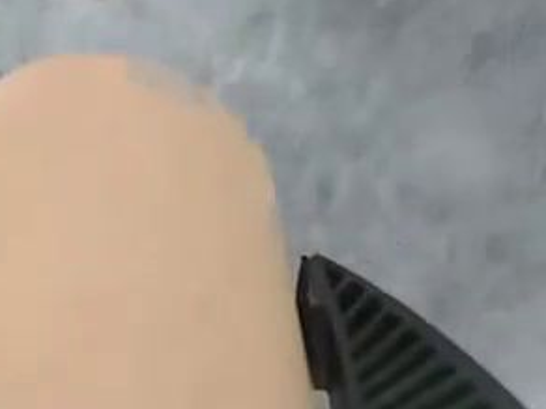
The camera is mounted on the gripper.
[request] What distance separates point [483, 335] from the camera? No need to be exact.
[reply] The distance from the camera to point [483, 335] is 11 in.
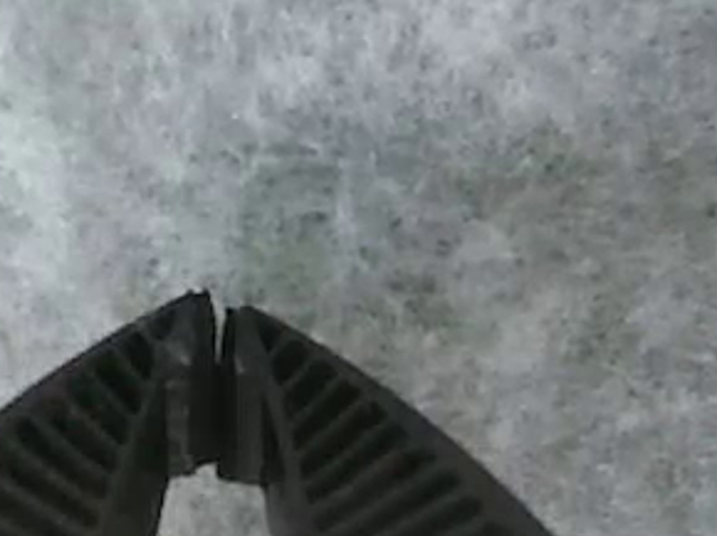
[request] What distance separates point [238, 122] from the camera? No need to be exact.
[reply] The distance from the camera to point [238, 122] is 5 in.
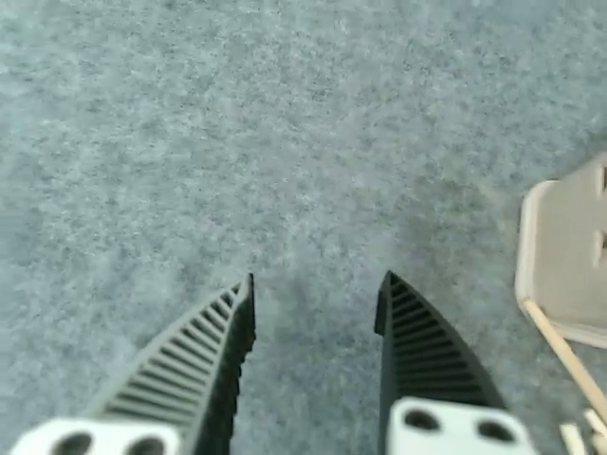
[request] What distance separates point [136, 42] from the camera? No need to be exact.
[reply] The distance from the camera to point [136, 42] is 8 in.
